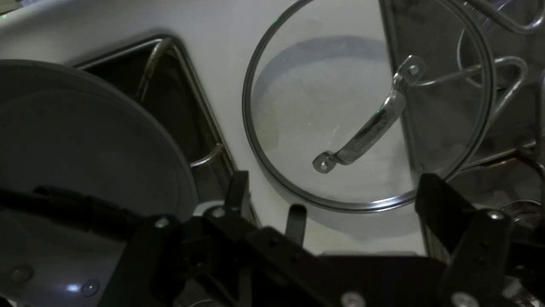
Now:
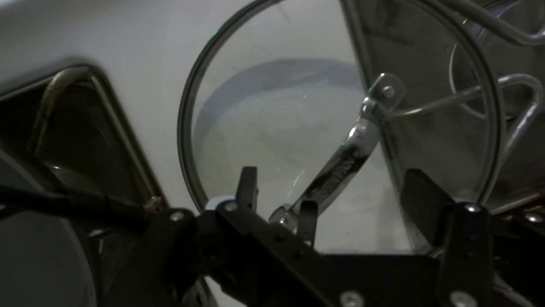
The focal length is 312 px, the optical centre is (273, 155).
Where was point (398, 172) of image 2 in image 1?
[409, 129]
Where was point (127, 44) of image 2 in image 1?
[203, 18]
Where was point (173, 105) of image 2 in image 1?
[237, 71]
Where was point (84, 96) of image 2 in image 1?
[167, 61]
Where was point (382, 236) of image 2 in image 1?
[392, 179]
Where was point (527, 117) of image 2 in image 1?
[513, 90]
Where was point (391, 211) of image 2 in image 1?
[401, 159]
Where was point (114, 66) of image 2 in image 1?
[192, 37]
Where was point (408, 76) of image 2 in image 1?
[425, 51]
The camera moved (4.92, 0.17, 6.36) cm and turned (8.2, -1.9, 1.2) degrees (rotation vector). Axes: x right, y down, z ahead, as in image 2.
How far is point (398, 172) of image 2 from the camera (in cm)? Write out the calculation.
Same point in image 1: (409, 129)
Lens distortion: small
Corrected for the turn = (409, 129) rotated by (-8.2, 1.9, -1.2) degrees = (421, 171)
Shift in x = 421 - 398 = 23 px
Pixels from centre = 421 - 273 = 148 px
Depth = (focal length * move right - pixels from centre * move ahead) / shift = (312 * 4.92 - 148 * 6.36) / 23 = (1535.04 - 941.28) / 23 = 593.76 / 23 = 25.8 cm
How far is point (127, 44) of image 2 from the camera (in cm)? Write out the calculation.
Same point in image 1: (203, 18)
Lens distortion: small
Corrected for the turn = (203, 18) rotated by (-8.2, 1.9, -1.2) degrees = (215, 70)
Shift in x = 215 - 127 = 88 px
Pixels from centre = 215 - 273 = -58 px
Depth = (focal length * move right - pixels from centre * move ahead) / shift = (312 * 4.92 - (-58) * 6.36) / 88 = (1535.04 - (-368.88)) / 88 = 1903.92 / 88 = 21.6 cm
